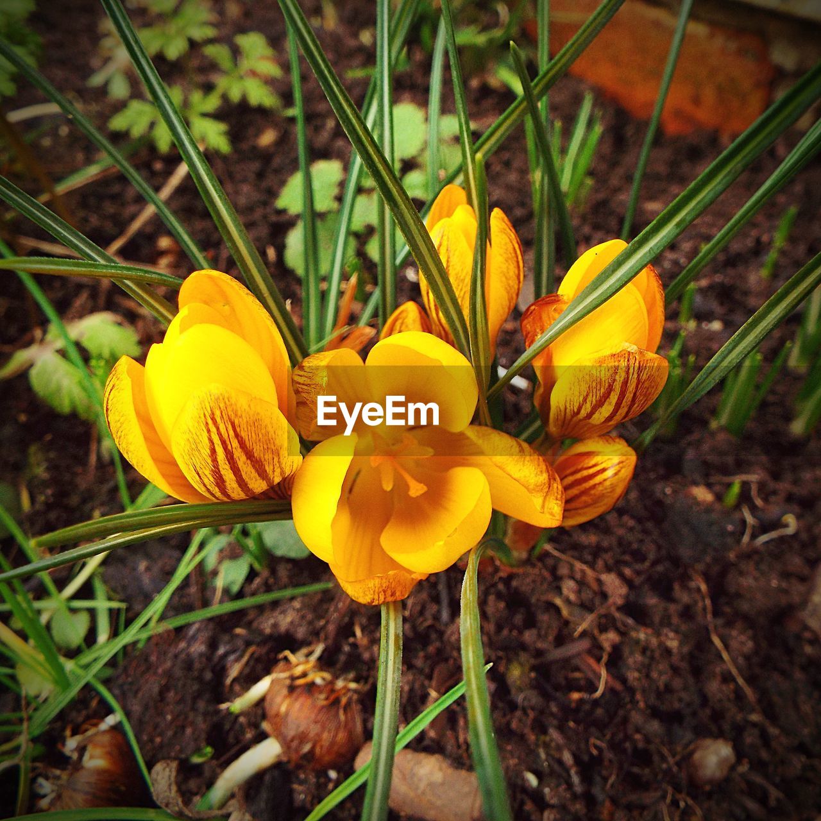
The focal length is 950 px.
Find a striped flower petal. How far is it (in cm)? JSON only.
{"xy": [234, 444], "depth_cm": 14.8}
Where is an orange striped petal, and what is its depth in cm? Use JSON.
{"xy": [365, 540], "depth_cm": 16.7}
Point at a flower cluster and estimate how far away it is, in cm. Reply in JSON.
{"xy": [401, 469], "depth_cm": 17.1}
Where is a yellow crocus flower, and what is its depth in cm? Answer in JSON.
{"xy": [405, 469], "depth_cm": 17.4}
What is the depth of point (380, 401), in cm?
17.3
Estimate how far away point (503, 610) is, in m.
0.234
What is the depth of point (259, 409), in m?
0.148
